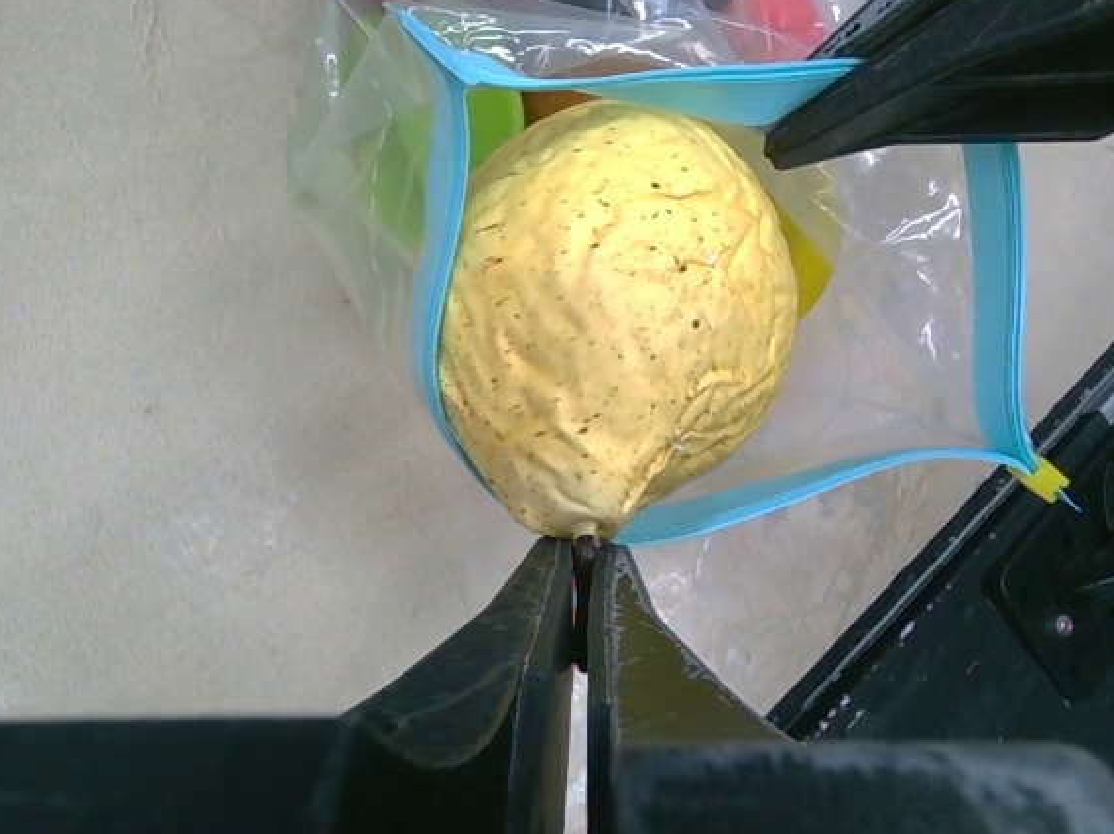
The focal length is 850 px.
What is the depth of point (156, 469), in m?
0.245
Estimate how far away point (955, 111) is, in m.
0.176
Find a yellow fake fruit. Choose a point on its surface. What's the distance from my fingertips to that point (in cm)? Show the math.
Where the fingertips would meet: at (586, 557), depth ≈ 14.8 cm
Yellow fake fruit: at (620, 313), depth ≈ 13.1 cm
Forward = object depth - fingertip depth = 13.1 - 14.8 = -1.7 cm
Right of the fingertips ≈ 0.6 cm
Down from the fingertips ≈ -4.0 cm
Distance = sqrt(forward^2 + right^2 + down^2) = sqrt((-1.7)^2 + 0.6^2 + (-4.0)^2) = 4.4 cm
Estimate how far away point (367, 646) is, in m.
0.259
